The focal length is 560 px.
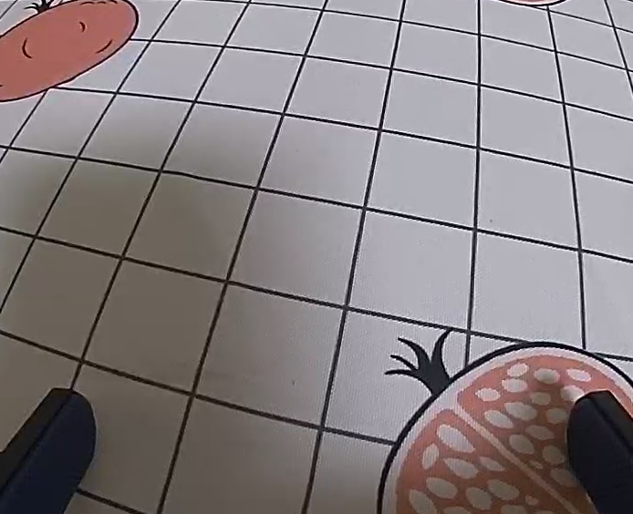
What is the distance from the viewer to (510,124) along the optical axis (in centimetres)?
16.1

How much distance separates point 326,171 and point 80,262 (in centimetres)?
7.1

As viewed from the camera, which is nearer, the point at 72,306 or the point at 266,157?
the point at 72,306

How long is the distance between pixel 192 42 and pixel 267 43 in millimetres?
27

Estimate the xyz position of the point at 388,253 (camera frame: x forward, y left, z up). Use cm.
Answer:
(13.8, -1.8, 0.1)

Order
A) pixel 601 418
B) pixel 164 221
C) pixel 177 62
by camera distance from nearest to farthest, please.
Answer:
pixel 601 418 < pixel 164 221 < pixel 177 62

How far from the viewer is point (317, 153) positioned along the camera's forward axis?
15.6cm

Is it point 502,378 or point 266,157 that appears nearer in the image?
point 502,378

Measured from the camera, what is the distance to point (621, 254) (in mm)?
136

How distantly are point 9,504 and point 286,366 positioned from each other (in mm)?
67

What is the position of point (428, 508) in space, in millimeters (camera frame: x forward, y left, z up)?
(105, -23, -52)

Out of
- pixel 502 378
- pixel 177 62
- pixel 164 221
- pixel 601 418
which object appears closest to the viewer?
pixel 601 418

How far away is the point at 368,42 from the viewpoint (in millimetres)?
184

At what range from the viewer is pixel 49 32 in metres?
0.197

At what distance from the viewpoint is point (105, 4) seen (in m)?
0.205

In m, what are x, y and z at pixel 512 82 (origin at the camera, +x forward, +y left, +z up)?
(0.172, -0.065, 0.058)

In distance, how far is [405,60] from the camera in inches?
6.99

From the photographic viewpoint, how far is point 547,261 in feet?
0.445

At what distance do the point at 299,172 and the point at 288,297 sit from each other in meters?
0.039

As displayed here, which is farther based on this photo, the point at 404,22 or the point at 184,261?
the point at 404,22

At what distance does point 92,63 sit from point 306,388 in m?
0.141

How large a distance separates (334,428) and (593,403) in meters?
0.054

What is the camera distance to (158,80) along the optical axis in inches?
6.91
